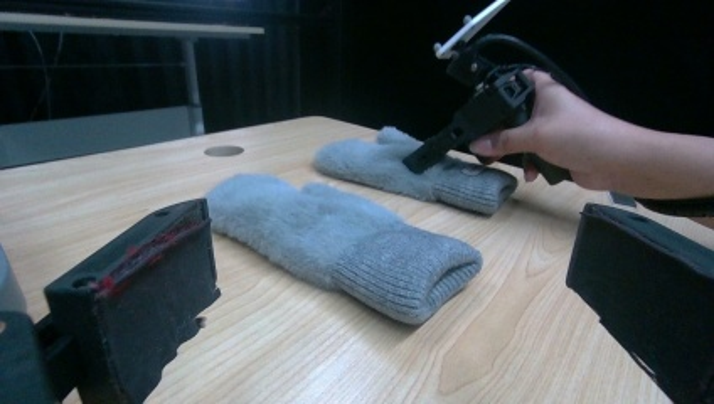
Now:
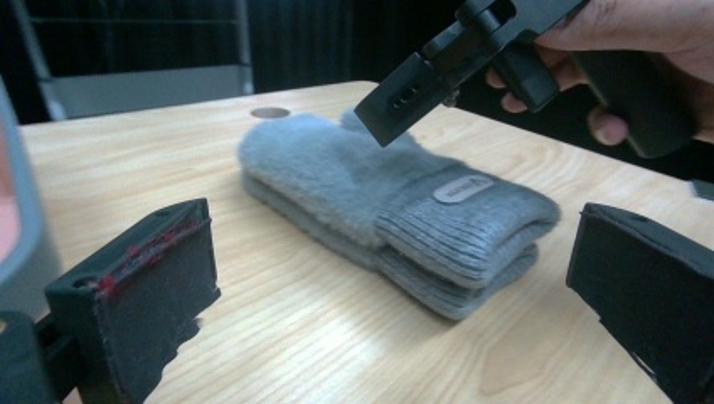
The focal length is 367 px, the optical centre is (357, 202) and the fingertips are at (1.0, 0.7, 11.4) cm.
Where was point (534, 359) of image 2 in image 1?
[485, 358]
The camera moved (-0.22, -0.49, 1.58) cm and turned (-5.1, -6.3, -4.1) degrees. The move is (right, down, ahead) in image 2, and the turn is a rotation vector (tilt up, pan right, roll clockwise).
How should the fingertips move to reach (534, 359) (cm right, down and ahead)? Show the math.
Same point in image 1: (485, 358)
Lens distortion: small
Without the rotation = (485, 358) rotated by (5.1, 6.3, 4.1) degrees = (516, 337)
Parallax in y = 337 - 359 = -22 px
Pixels from centre = 337 - 202 = 135 px
Depth = (focal length × move down - pixels from centre × move ahead) / parallax = (367 × (-0.49) - 135 × 1.58) / (-22) = (-179.83 - 213.3) / (-22) = -393.13 / (-22) = 17.9 cm
Right of the camera = (x - centre x) × depth / focal length = (534 - 357) × 17.9 / 367 = 8.6 cm
Down from the camera = (y - centre y) × depth / focal length = (359 - 202) × 17.9 / 367 = 7.7 cm
Offset = (right, down, depth) - fingertips = (8.6, 7.7, 17.9) - (1.0, 0.7, 11.4) = (7.6, 7.0, 6.5) cm
Between the fingers? no
